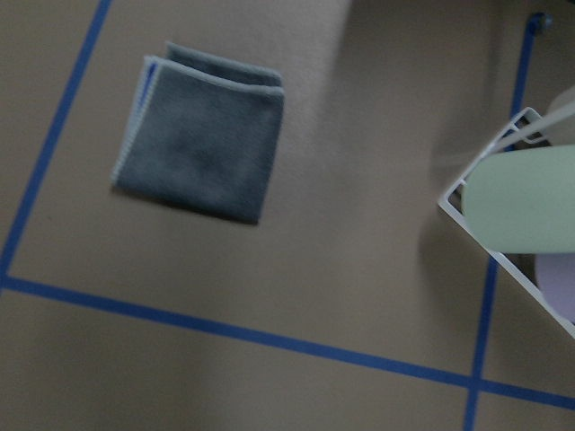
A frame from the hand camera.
Relative to the camera, the spot at pixel (363,132) sits at a depth of 38 cm.
Comparing the spot at pixel (455,117) with the spot at pixel (240,314), the object at greater depth is the spot at pixel (455,117).
The distance between the lens and the spot at pixel (103,190) is 34 cm.
Along the camera's viewing axis, the spot at pixel (367,388) is 34 cm out.
The spot at pixel (466,418) sits 35 cm from the camera.
